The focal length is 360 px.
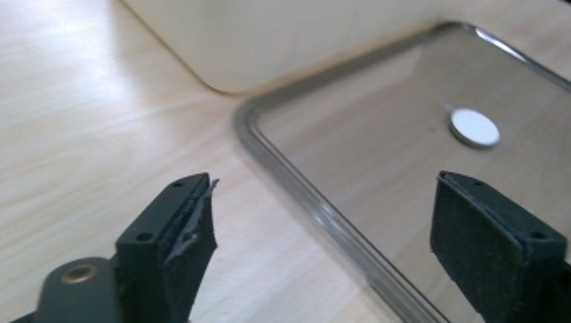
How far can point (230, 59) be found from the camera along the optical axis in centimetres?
21.6

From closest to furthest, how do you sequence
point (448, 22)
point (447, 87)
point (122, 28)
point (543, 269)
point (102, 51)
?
point (543, 269) → point (102, 51) → point (122, 28) → point (447, 87) → point (448, 22)

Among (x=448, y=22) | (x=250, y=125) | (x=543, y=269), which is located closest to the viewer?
(x=543, y=269)

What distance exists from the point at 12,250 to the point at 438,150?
9.74 inches

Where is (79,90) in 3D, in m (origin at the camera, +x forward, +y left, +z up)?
(0.223, 0.128, 0.044)

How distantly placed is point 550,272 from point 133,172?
18.3 cm

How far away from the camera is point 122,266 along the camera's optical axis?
2.60 inches

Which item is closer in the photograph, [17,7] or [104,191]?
[104,191]

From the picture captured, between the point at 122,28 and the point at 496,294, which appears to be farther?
the point at 122,28

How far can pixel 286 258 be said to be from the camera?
175mm

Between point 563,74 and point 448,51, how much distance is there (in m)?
0.119

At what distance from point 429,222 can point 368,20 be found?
0.163 metres

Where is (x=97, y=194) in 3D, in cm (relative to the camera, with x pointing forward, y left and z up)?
(18.0, 9.5, -1.7)

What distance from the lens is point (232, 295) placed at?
0.524 feet

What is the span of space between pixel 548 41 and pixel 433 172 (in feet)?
0.923

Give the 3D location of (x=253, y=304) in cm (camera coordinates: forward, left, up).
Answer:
(15.9, 1.4, -6.5)

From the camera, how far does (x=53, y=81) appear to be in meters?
0.224

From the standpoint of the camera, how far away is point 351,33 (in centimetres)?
27.6

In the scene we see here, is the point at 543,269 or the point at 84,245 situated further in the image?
the point at 84,245

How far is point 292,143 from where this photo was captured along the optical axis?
0.738 feet

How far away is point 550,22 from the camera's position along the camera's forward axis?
42.2 cm

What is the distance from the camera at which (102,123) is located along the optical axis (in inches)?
8.23

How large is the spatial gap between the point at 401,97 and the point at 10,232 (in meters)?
0.255
